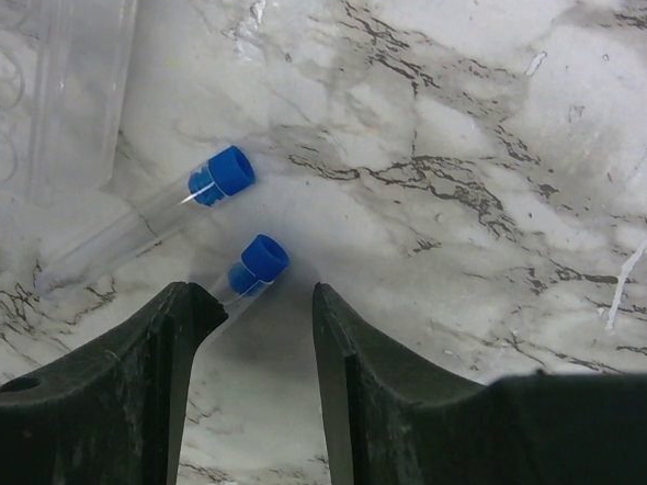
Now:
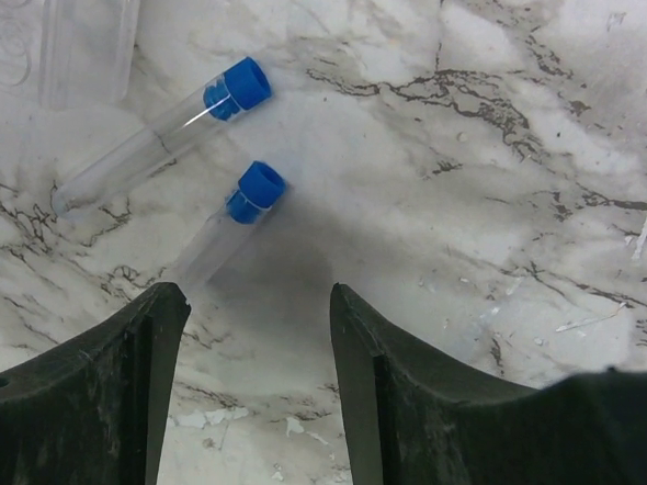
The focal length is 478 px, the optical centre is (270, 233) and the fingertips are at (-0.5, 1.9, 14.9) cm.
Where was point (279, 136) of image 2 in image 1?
[262, 218]
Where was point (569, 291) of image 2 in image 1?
[549, 360]
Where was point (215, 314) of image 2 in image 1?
[203, 389]
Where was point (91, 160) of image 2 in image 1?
[77, 241]
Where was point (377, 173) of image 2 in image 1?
[360, 252]
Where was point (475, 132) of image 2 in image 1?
[452, 213]
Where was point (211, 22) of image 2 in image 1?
[194, 111]
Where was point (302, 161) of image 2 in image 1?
[285, 242]
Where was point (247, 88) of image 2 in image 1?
[231, 174]
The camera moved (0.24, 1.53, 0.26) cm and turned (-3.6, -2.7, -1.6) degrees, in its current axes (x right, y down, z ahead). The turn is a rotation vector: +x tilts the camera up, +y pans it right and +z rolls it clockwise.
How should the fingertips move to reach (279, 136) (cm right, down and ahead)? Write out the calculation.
In image 1: (262, 218)
Lens distortion: small
Corrected for the turn = (262, 218) rotated by (3.6, 2.7, 1.6) degrees = (285, 188)
Disparity in y = 188 - 136 = 52 px
Pixels from centre = 188 - 233 = -45 px
Depth = (focal length · move down - pixels from centre · move ahead) / disparity = (478 · 1.53 - (-45) · 0.26) / 52 = (731.34 - (-11.7)) / 52 = 743.04 / 52 = 14.3 cm
Right of the camera = (x - centre x) · depth / focal length = (279 - 270) · 14.3 / 478 = 0.3 cm
Down from the camera = (y - centre y) · depth / focal length = (136 - 233) · 14.3 / 478 = -2.9 cm
Offset = (right, down, depth) - fingertips = (0.3, -2.9, 14.3) - (-0.5, 1.9, 14.9) = (0.8, -4.8, -0.6) cm
Would closing now pinch that exact spot? no
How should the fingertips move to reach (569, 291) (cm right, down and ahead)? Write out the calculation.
In image 1: (549, 360)
Lens distortion: small
Corrected for the turn = (549, 360) rotated by (3.6, 2.7, 1.6) degrees = (572, 340)
Disparity in y = 340 - 291 = 49 px
Pixels from centre = 340 - 233 = 107 px
Depth = (focal length · move down - pixels from centre · move ahead) / disparity = (478 · 1.53 - 107 · 0.26) / 49 = (731.34 - 27.82) / 49 = 703.52 / 49 = 14.4 cm
Right of the camera ≈ 9.2 cm
Down from the camera ≈ 1.8 cm
Offset = (right, down, depth) - fingertips = (9.2, 1.8, 14.4) - (-0.5, 1.9, 14.9) = (9.7, -0.1, -0.5) cm
Would closing now pinch that exact spot? no
